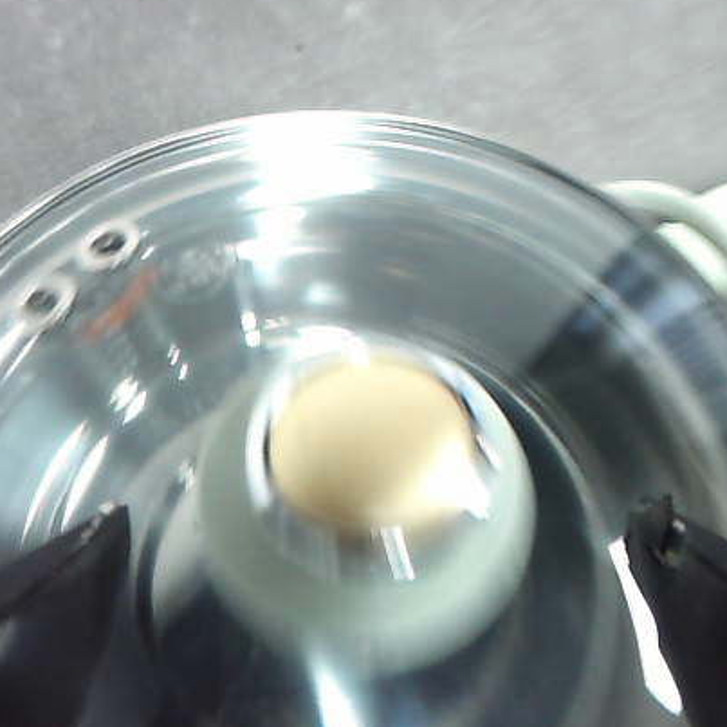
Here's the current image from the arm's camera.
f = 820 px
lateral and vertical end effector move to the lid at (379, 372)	0.1 cm left, 1.5 cm up.
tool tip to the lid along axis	3.2 cm.
